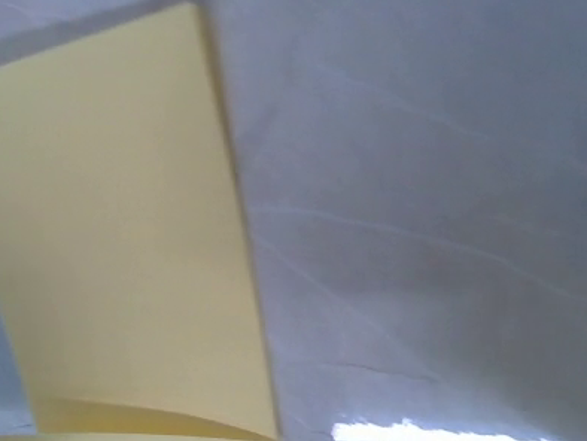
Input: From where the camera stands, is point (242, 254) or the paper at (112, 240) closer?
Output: point (242, 254)
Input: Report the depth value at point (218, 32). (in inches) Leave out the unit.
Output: 4.7
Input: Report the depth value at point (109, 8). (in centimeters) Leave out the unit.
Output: 13.3
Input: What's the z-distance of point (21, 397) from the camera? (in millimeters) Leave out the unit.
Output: 197
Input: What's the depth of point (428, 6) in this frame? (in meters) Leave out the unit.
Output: 0.096
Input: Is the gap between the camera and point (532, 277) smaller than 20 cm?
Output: yes
